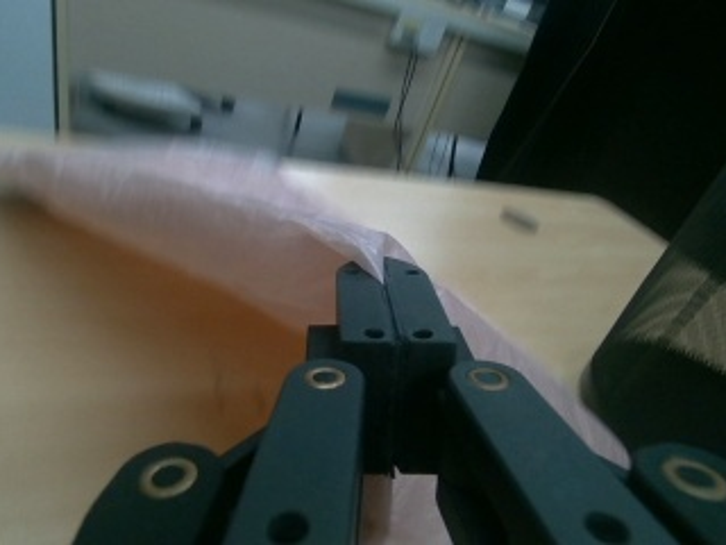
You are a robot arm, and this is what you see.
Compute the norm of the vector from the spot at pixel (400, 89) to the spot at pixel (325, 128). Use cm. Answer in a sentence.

My estimate is 85.7 cm.

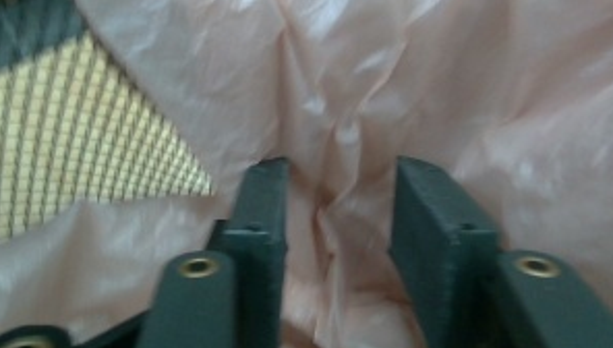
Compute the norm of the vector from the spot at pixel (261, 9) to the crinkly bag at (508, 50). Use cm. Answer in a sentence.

My estimate is 5.0 cm.

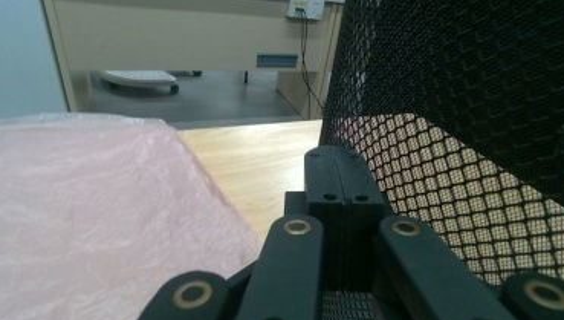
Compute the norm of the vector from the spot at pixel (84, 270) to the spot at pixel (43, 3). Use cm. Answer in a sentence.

My estimate is 127.3 cm.

